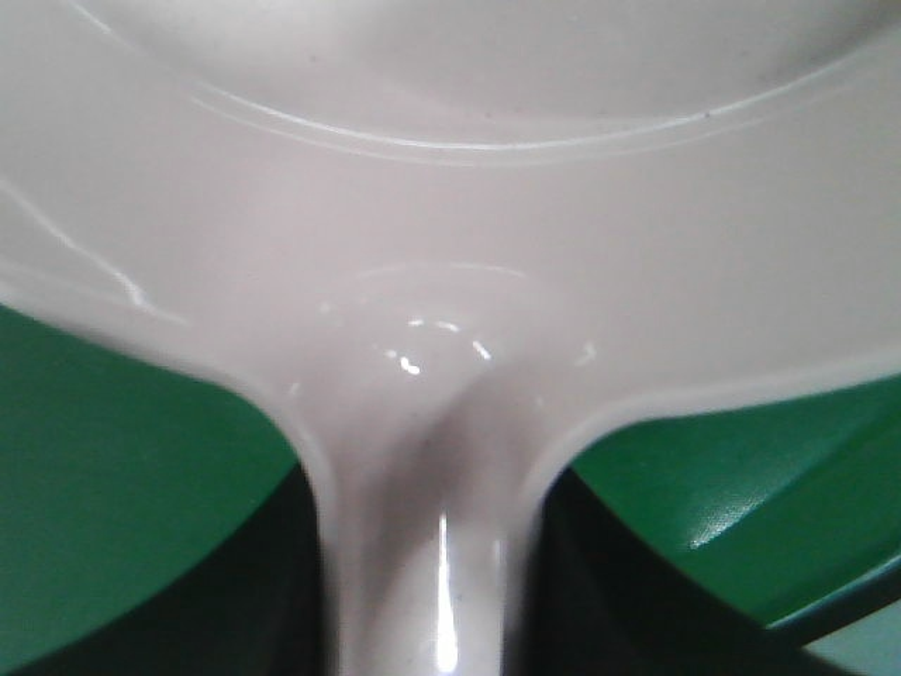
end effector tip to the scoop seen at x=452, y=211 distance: 46 mm
